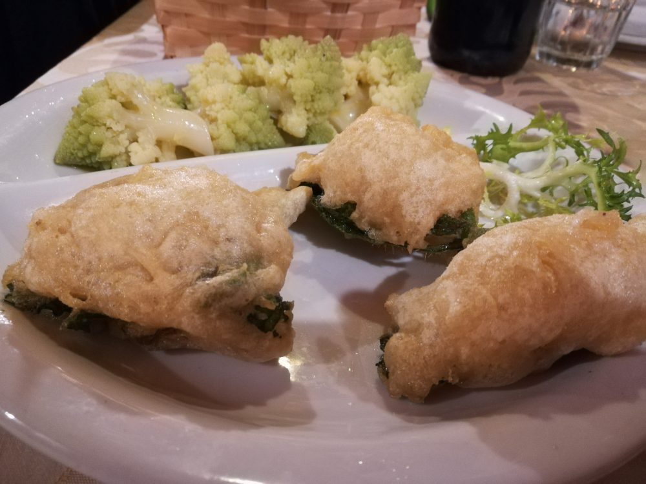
What's the 3D distance the point at (372, 252) to the romanesco broccoli floret @ (130, 125)? Measure in meters.
=> 0.117
need distance the point at (241, 172) to the point at (574, 270)
Measure in meters.
=> 0.142
How far back from the lens is the point at (256, 343)? Measure in meters.
=> 0.218
Distance of the golden battered fritter @ (394, 176) relative to the point at (256, 343)? Measure in meters.
=> 0.086
What depth would a depth sensor at the camera report for the romanesco broccoli floret @ (130, 125)? Measure in meters.
=> 0.298
As seen in the photo, which lies farther from the camera: the point at (241, 172) or the point at (574, 270)?
=> point at (241, 172)
